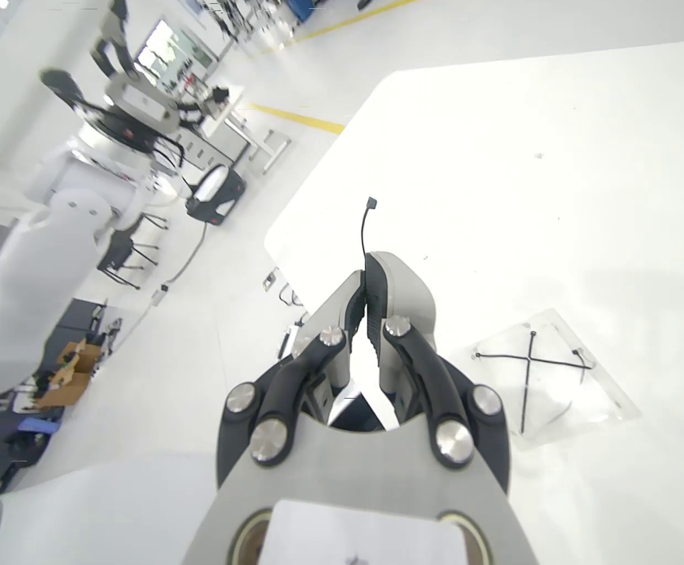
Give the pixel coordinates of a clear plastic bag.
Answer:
[548, 373]

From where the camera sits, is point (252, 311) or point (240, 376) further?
point (252, 311)

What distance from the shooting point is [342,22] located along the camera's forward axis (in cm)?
287.6

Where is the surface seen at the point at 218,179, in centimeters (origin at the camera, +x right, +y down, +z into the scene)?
(-127.9, -109.1, 264.1)

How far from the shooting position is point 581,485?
20.0cm

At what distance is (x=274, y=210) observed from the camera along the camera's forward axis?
2.241 meters

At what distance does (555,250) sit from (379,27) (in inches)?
125.83

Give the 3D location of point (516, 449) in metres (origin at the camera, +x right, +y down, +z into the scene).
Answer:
(0.171, 0.162, 0.235)

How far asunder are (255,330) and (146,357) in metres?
1.790

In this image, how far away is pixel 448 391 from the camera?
0.067 metres

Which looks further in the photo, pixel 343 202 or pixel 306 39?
pixel 306 39

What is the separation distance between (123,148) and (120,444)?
3.031m

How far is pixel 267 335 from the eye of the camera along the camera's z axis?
166.3 centimetres

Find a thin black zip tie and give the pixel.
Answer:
(372, 203)

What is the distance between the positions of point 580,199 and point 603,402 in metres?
0.216

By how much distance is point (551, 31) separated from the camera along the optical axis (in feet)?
3.555

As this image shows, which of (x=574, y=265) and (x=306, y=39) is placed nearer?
(x=574, y=265)

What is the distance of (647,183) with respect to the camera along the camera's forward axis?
0.221m

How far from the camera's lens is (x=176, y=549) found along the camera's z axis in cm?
28.4
